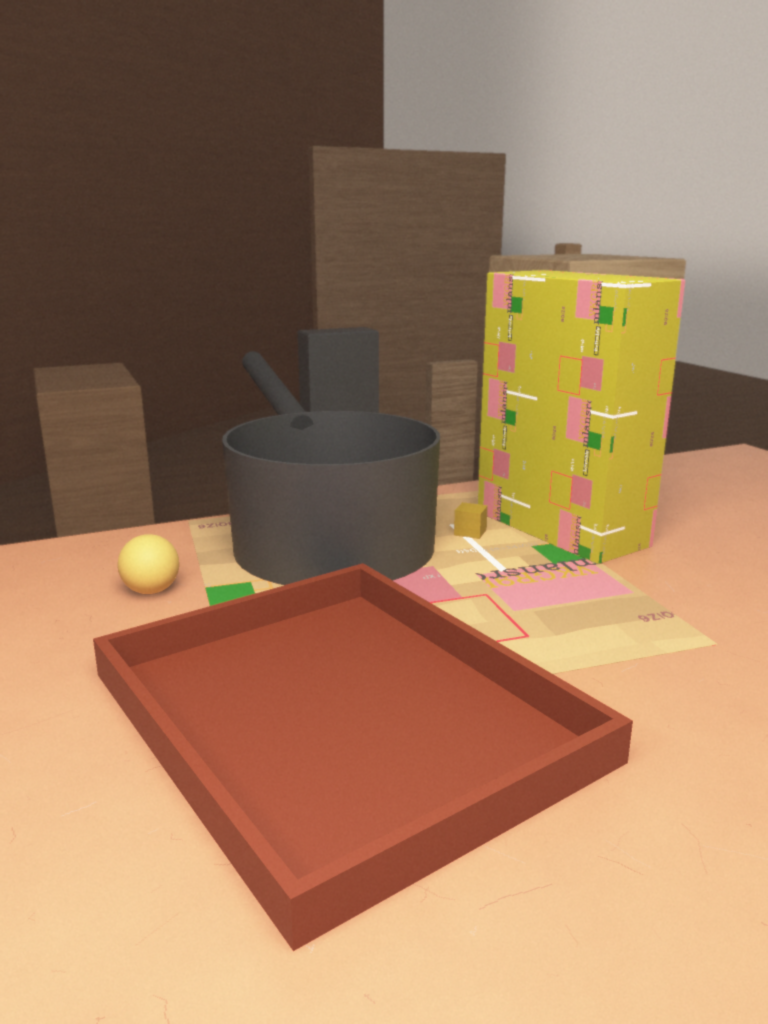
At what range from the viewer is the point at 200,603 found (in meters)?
0.567

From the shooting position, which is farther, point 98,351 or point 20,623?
point 98,351

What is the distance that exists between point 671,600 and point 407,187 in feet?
9.834

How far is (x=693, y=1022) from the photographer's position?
0.887ft

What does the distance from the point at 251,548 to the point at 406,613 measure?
143mm

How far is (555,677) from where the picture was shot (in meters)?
0.428

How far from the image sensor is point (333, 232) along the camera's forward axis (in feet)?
10.416

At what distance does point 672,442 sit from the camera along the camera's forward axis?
13.289 feet

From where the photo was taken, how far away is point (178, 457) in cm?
378.8

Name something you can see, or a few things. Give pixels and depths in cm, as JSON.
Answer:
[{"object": "ball", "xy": [148, 564], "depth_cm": 55.8}, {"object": "pot", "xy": [329, 500], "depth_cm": 56.2}]

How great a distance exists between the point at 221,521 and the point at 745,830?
1.621 feet

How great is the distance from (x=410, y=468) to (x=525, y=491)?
0.145m

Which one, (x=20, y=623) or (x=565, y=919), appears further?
(x=20, y=623)

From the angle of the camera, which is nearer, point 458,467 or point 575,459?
point 575,459

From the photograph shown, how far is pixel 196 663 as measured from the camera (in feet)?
1.585

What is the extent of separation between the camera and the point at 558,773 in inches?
14.39

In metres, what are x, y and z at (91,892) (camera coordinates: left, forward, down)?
(0.117, 0.323, 0.153)

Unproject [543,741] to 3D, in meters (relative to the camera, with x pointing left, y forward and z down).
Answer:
(-0.081, 0.411, 0.117)
